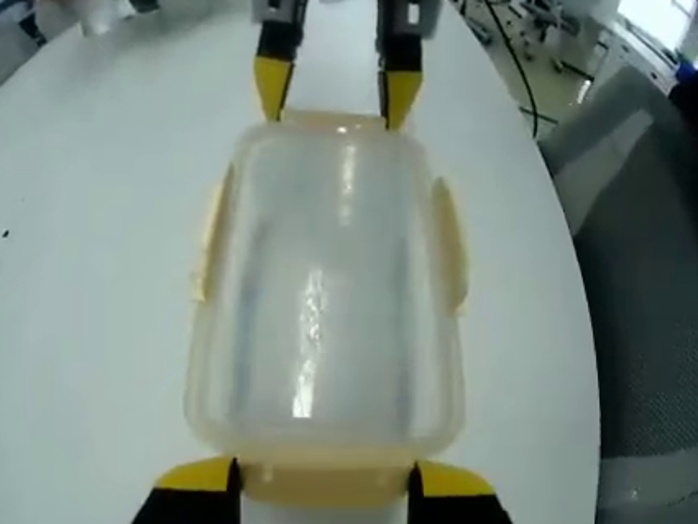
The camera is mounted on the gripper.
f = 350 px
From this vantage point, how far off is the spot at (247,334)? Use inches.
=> 7.4 inches.
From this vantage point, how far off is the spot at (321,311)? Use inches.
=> 7.8 inches.
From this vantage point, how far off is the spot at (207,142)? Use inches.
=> 12.4 inches.
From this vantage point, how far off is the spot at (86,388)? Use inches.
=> 7.2 inches.
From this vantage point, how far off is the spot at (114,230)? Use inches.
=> 9.9 inches.
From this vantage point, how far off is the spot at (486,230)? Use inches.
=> 11.0 inches.
